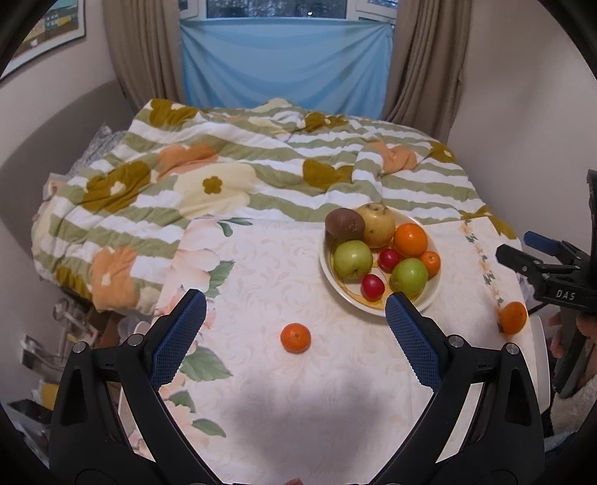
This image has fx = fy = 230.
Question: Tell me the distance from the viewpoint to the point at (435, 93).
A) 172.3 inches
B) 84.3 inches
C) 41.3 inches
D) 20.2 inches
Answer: C) 41.3 inches

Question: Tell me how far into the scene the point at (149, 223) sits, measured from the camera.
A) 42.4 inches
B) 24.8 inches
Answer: B) 24.8 inches

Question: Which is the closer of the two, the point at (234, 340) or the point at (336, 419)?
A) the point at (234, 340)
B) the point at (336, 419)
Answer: B) the point at (336, 419)

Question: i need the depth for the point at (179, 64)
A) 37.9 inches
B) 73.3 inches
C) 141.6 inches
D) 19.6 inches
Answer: A) 37.9 inches

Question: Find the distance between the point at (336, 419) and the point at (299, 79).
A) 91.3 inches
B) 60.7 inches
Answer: B) 60.7 inches

